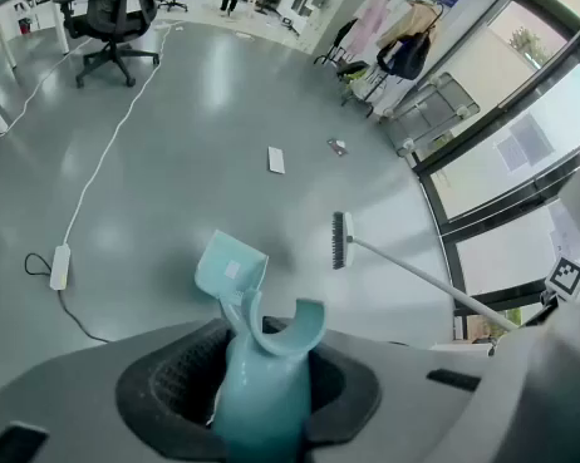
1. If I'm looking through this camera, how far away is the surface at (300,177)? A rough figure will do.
It's about 122 centimeters away.
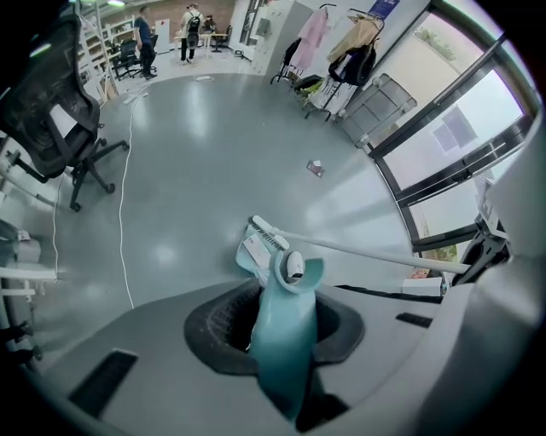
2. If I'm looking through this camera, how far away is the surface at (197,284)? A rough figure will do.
It's about 60 centimeters away.
